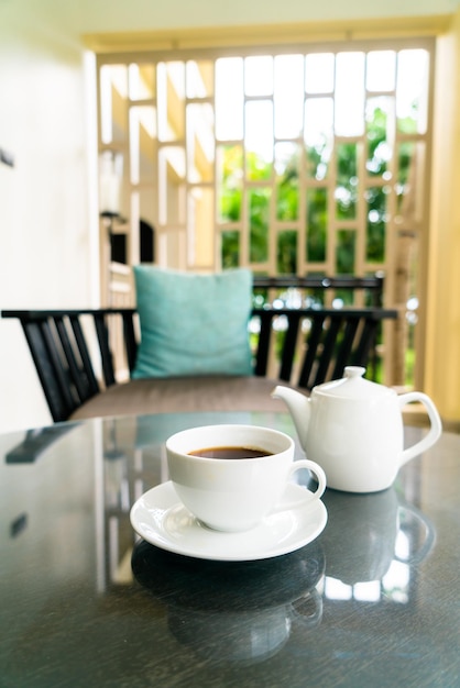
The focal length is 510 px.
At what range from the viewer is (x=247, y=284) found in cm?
176

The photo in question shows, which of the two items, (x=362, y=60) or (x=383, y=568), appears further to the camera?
(x=362, y=60)

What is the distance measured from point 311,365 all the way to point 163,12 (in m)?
2.48

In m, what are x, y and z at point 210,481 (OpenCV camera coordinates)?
(-0.01, 0.10, 0.38)

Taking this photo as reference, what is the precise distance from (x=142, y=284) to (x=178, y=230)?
1.58 m

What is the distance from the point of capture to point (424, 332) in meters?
3.10

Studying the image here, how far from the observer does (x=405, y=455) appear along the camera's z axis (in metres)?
0.58

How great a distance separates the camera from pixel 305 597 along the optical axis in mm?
346

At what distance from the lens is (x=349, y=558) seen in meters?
0.41

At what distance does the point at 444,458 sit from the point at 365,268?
247cm

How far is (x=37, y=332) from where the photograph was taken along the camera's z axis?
1.27 metres

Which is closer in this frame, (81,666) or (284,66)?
(81,666)

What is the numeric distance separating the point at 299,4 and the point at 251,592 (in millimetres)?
3278

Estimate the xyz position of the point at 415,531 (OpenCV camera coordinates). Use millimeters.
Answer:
(168, 170, 464)

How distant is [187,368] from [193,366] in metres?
0.02

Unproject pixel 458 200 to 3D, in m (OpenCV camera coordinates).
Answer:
(1.25, -0.79, 2.80)

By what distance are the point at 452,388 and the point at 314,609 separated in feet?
9.21

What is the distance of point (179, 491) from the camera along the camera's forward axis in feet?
1.33

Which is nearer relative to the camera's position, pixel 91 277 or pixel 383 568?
pixel 383 568

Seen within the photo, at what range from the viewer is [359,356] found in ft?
4.52

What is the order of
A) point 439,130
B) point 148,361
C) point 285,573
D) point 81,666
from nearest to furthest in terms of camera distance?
1. point 81,666
2. point 285,573
3. point 148,361
4. point 439,130

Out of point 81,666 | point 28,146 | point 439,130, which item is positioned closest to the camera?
point 81,666

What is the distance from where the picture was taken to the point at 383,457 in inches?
21.2
